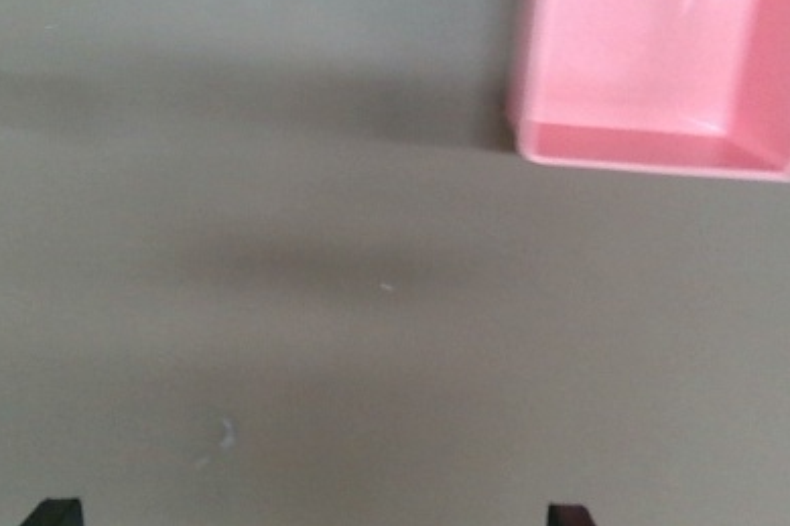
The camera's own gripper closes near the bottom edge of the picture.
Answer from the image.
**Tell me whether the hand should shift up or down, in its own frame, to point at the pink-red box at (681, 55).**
Up.

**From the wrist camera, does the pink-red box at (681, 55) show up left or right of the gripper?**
Right.

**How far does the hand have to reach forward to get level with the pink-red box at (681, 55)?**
0.29 m.

